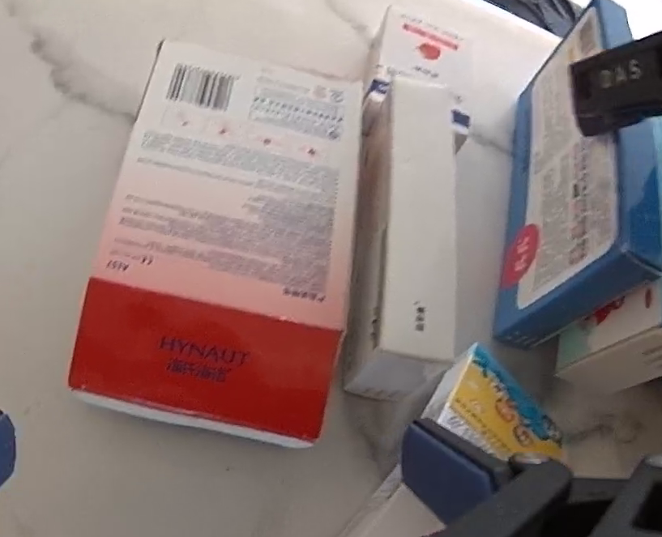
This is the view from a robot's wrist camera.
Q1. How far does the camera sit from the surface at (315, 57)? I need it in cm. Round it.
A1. 35

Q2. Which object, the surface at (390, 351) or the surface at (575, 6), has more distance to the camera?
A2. surface at (575, 6)

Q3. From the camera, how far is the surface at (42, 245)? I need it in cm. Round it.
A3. 26

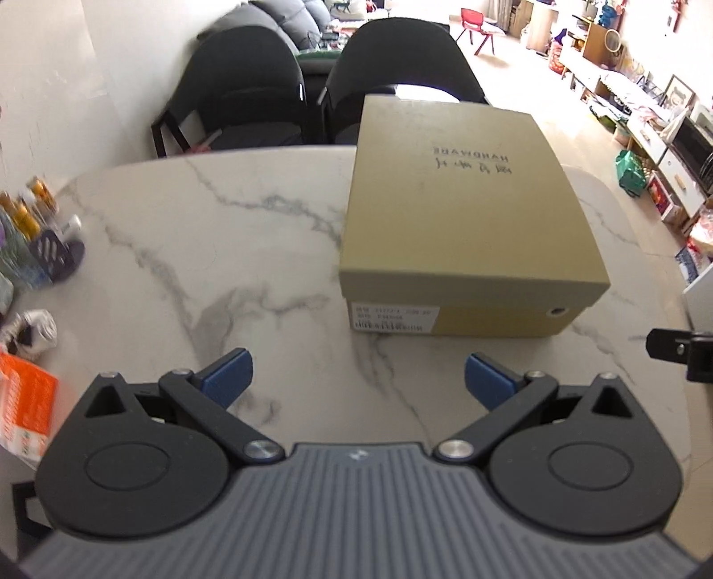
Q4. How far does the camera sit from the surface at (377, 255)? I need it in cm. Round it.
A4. 26

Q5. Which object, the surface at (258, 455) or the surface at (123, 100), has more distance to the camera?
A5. surface at (123, 100)

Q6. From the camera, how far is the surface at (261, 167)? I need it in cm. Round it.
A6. 50

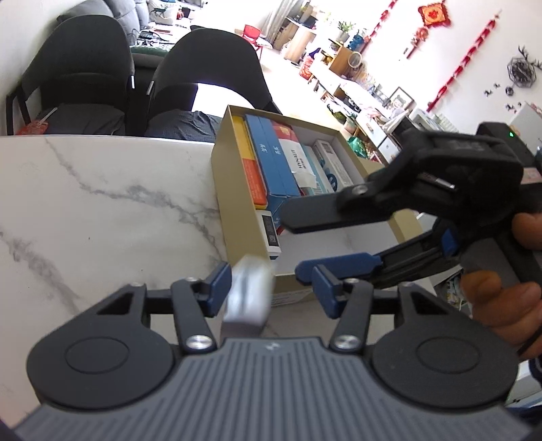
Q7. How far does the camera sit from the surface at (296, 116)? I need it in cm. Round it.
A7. 246

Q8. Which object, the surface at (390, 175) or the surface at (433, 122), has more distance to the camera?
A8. surface at (433, 122)

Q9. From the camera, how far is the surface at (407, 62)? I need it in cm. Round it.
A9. 215

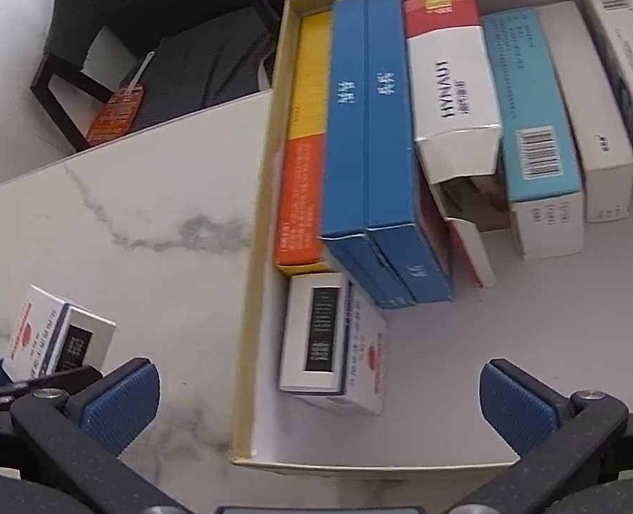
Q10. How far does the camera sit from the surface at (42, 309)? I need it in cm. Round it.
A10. 27

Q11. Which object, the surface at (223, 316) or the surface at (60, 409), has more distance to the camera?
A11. surface at (223, 316)

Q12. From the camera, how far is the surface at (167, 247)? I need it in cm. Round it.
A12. 43

